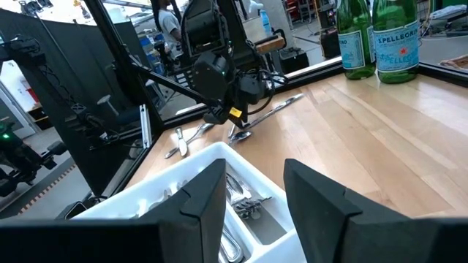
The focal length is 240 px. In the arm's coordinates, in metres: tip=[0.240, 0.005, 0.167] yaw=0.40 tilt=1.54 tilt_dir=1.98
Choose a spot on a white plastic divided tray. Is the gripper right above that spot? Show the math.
White plastic divided tray: pixel (281, 250)
Spot straight below the gripper: below the picture
Error right in the picture ≈ -0.009 m
Error up in the picture ≈ 0.076 m
Picture right, in the arm's axes = (cos(yaw), sin(yaw)) = (cos(0.40), sin(0.40)) = (0.921, 0.389)
Picture up, in the arm's axes = (-sin(yaw), cos(yaw)) = (-0.389, 0.921)
Move = error right × picture right + error up × picture up = -0.009 × (0.921, 0.389) + 0.076 × (-0.389, 0.921) = (-0.038, 0.066) m
Target = tip + move = (0.240, 0.005) + (-0.038, 0.066) = (0.202, 0.071) m
Distance to move = √((-0.038)² + 0.066²) = 0.076 m
Lined up (within 0.02 m)? 0.076 ≥ 0.02, so no
